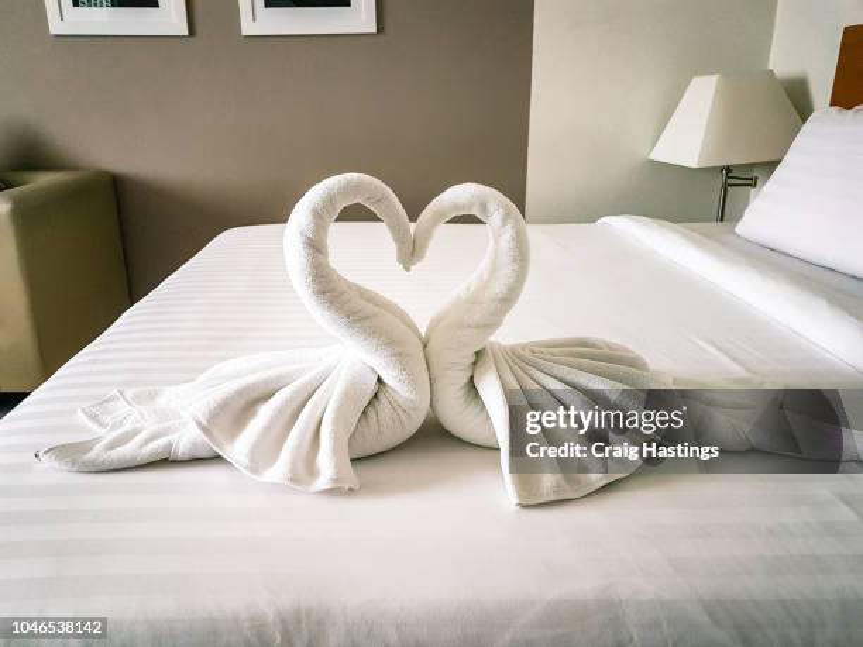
Does the table lamp at pixel (x=729, y=127) surpass 0.2 m in width? (Y/N)
Y
Please tell me the depth of the chrome lamp base at pixel (x=732, y=183) as seen from the camera. I need it in m. Reply in plain English.
The camera is 2.15 m from the chrome lamp base at pixel (x=732, y=183).
Not the length, the width: how wide is the chrome lamp base at pixel (x=732, y=183)? I need it in m. Reply in plain English.
I'd estimate 0.08 m.
